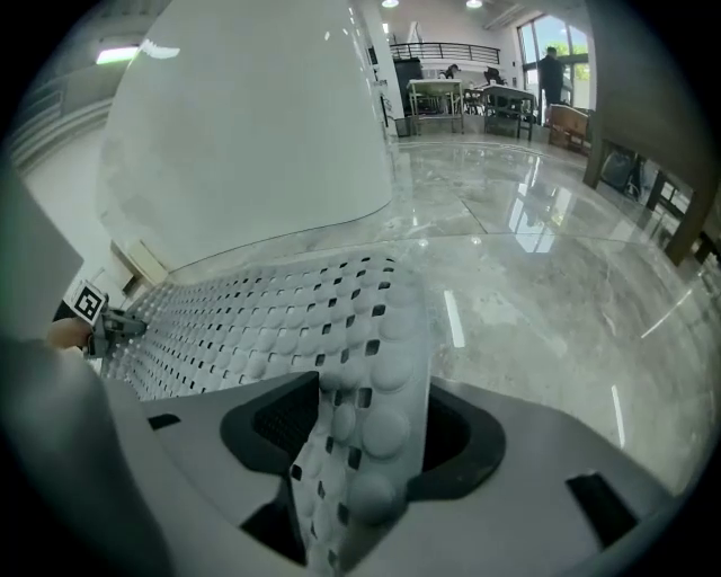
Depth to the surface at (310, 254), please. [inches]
approx. 9.6 in
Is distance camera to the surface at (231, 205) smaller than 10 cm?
no
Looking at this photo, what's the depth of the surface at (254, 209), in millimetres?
approx. 274 mm
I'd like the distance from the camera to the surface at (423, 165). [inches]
approx. 18.8 in
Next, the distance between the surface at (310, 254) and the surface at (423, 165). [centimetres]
approx. 51.3 cm
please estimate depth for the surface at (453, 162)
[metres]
approx. 0.453 m
